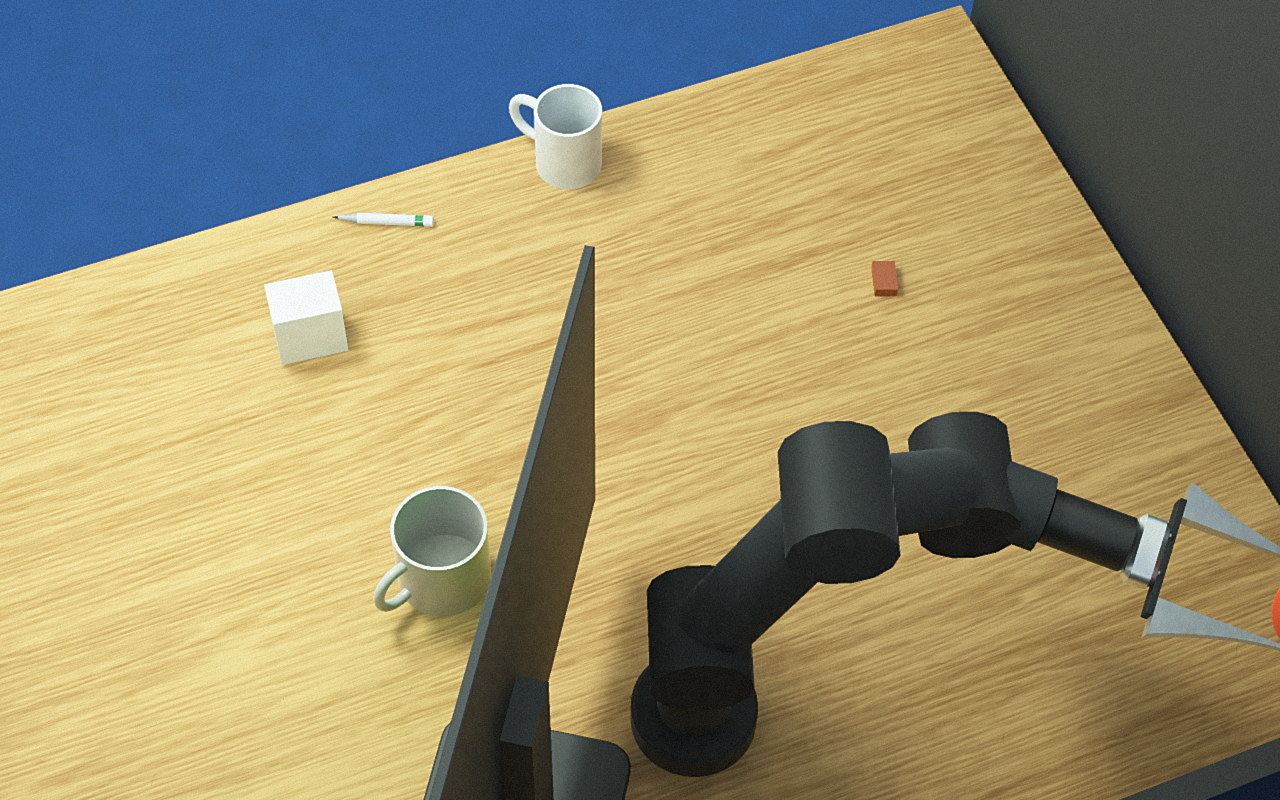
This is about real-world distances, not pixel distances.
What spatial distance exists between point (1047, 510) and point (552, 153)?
2.292 ft

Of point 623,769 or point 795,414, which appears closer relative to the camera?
point 623,769

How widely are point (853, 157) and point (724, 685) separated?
0.725m

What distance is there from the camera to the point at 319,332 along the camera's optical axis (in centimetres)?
219.2

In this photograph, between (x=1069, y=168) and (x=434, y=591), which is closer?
(x=434, y=591)

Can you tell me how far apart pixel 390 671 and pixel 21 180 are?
1655 millimetres

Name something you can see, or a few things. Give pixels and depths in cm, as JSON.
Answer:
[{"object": "block", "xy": [306, 317], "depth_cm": 216.7}, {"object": "mug", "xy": [564, 134], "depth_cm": 227.4}]

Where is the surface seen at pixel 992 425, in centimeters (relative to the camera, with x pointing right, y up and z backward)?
(29.2, -2.1, -188.5)

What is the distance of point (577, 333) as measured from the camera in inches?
68.03

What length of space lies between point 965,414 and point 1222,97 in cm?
42.4

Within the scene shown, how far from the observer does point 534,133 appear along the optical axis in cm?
235.1

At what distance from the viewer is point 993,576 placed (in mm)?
2104

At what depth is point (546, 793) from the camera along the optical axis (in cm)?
185.6

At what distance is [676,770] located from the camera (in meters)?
1.981

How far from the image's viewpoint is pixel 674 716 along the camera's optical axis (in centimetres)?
195.1

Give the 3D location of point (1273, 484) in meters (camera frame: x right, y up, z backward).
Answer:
(0.613, -0.082, -2.199)

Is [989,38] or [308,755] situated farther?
[989,38]

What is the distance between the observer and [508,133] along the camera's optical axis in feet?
11.444
